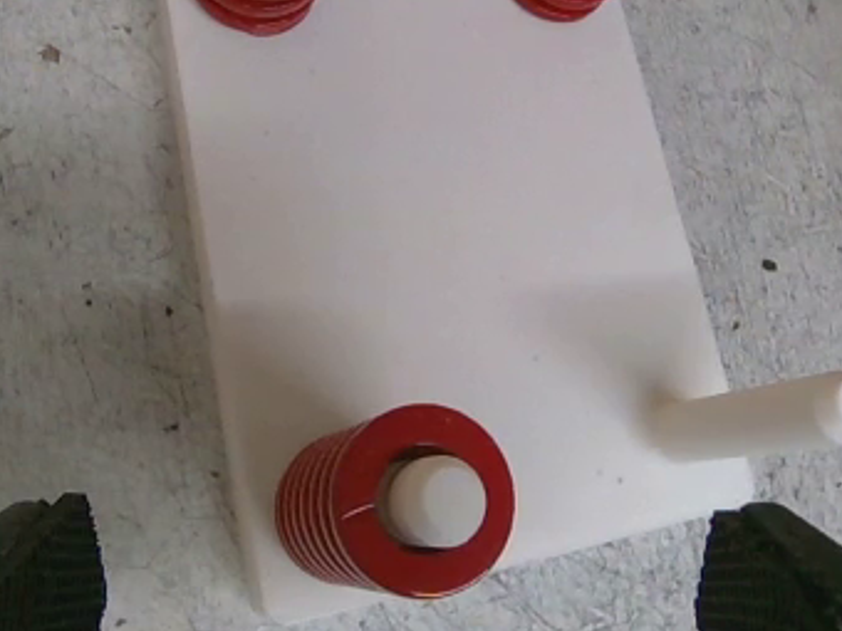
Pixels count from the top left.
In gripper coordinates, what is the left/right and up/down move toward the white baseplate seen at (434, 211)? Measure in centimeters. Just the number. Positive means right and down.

[0.5, 2.3]

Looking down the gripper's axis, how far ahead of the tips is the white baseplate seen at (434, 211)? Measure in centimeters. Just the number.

13.2

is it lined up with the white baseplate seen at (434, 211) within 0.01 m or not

No

